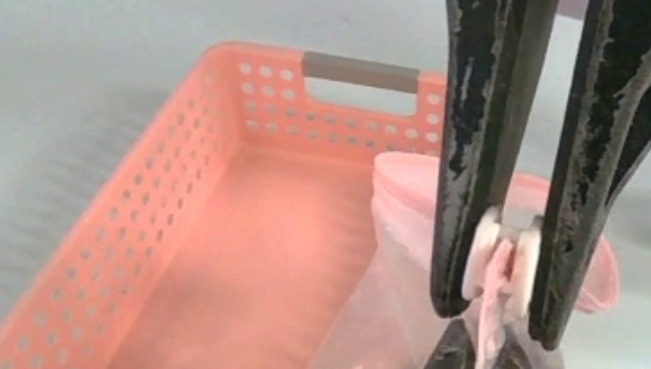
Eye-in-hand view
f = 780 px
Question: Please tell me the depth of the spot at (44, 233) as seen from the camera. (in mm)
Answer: Roughly 553 millimeters.

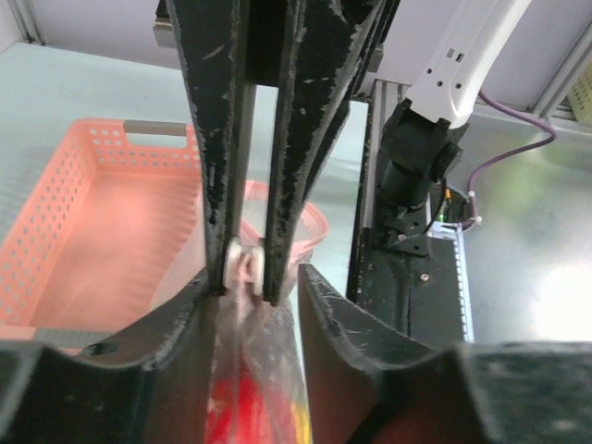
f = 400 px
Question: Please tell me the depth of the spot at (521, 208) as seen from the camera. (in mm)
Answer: Roughly 588 millimeters.

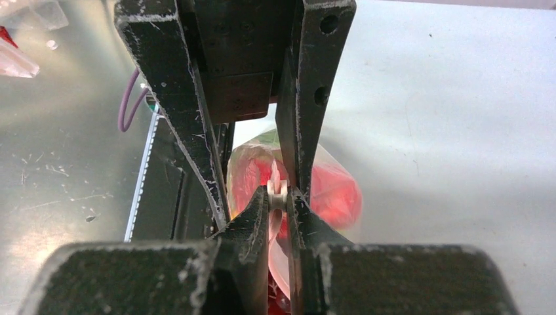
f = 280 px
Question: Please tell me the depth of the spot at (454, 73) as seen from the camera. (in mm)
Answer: Roughly 535 millimeters.

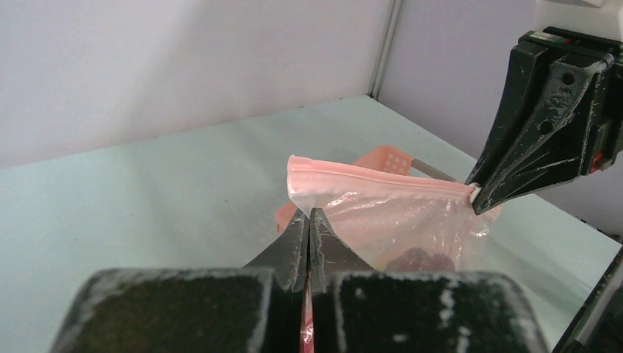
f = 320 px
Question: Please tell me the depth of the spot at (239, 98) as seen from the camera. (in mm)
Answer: Roughly 744 millimeters.

